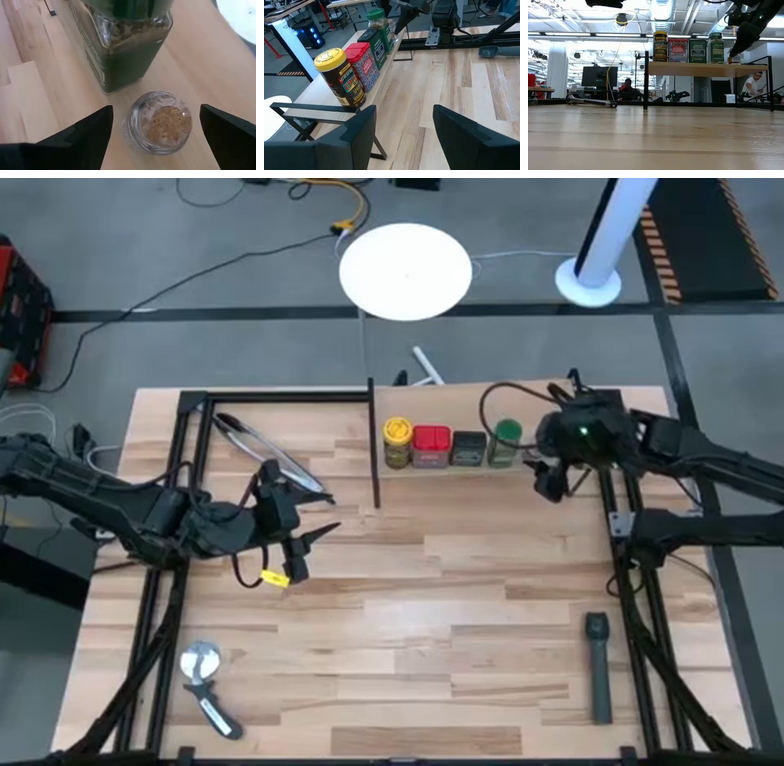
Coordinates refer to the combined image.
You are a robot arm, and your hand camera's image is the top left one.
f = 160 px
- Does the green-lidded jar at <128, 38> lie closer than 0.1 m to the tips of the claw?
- yes
